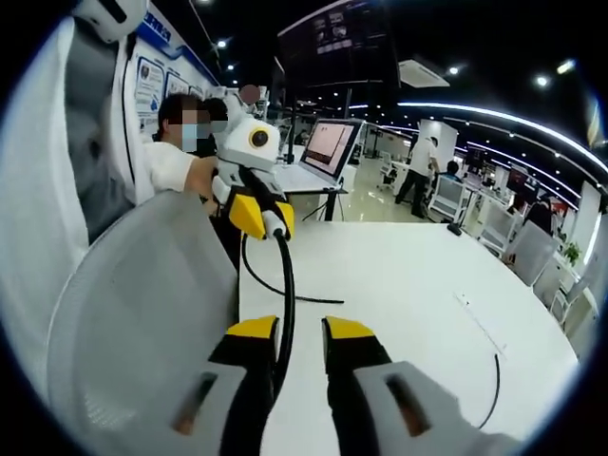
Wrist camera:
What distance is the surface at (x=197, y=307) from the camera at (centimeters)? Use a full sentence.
The depth of the surface at (x=197, y=307) is 27.2 cm.

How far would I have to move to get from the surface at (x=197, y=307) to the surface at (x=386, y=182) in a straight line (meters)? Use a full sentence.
Going straight from the surface at (x=197, y=307) to the surface at (x=386, y=182) covers 4.676 m.

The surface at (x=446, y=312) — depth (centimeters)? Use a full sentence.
The distance from the camera to the surface at (x=446, y=312) is 38.2 cm.

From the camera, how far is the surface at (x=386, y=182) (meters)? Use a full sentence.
The camera is separated from the surface at (x=386, y=182) by 4.280 m.

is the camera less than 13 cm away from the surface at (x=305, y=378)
No

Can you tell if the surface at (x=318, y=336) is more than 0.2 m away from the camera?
Yes

